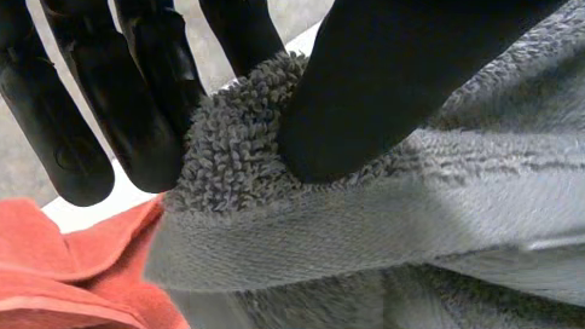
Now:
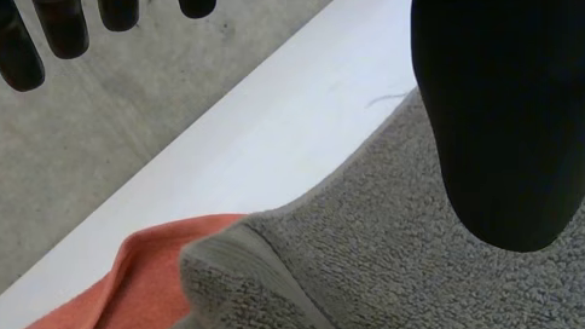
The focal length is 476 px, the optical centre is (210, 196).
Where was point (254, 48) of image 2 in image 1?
out of view
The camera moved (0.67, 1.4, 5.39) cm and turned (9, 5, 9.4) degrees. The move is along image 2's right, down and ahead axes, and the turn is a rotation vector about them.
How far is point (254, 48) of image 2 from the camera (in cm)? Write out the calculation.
In image 1: out of view, so can't triangulate
Estimated depth ≈ 71.8 cm
